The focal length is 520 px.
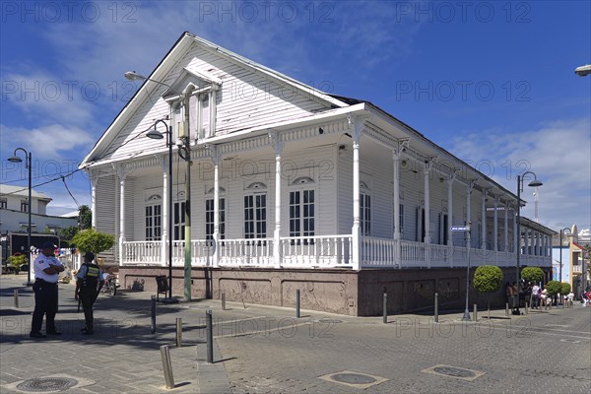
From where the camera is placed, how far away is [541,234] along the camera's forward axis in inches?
1871

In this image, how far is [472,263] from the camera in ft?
82.1

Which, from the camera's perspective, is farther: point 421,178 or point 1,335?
point 421,178

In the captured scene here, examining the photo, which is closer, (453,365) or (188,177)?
(453,365)

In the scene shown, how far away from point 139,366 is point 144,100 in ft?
54.9

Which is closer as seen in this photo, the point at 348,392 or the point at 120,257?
the point at 348,392

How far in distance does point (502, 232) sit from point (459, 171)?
69.5ft

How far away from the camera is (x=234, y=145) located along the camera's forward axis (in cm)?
1878

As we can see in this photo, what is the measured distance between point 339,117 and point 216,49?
668cm

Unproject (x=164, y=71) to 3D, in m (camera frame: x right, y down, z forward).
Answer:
(-5.48, -5.23, 21.73)

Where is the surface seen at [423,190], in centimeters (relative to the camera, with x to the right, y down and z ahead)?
(625, -31, 2558)

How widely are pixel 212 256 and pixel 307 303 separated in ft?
15.3

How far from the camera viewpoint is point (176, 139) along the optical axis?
21266mm

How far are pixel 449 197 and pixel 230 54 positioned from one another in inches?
432

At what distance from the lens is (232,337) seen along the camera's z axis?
11070 millimetres

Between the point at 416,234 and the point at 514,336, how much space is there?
1139 centimetres

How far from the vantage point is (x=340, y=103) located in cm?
1568

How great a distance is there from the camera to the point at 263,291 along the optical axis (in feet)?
55.3

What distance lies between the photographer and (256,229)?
67.9 feet

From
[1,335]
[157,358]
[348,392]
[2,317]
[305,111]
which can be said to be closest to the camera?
[348,392]

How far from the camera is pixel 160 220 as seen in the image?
79.9 feet

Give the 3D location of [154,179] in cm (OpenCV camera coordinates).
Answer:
(-666, -81, 2458)

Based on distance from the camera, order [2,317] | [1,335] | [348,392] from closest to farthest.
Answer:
[348,392]
[1,335]
[2,317]
